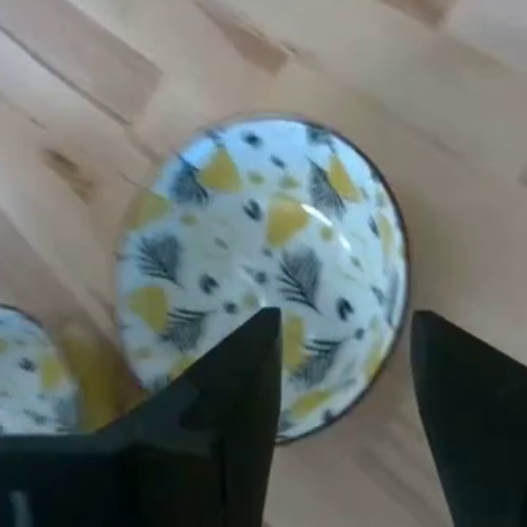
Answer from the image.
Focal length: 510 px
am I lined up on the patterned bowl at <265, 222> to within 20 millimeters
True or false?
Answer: False.
